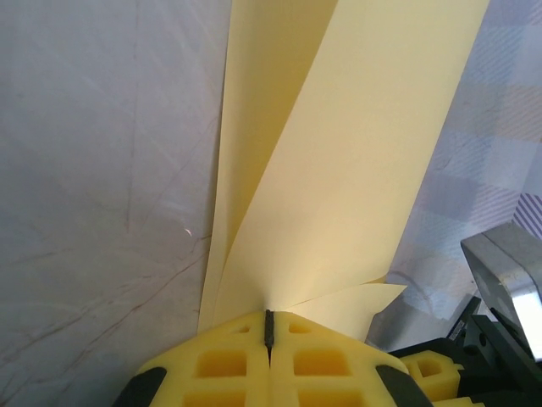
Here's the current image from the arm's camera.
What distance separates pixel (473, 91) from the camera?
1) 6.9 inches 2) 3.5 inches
1
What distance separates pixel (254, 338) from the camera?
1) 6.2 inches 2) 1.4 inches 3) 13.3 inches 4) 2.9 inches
4
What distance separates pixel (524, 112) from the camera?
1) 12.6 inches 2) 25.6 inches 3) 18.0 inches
1
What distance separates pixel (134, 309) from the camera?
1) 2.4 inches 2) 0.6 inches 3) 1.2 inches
1
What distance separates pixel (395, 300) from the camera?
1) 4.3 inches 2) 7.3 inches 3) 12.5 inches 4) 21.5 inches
2
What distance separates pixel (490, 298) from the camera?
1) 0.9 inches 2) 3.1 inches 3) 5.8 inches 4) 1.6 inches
3
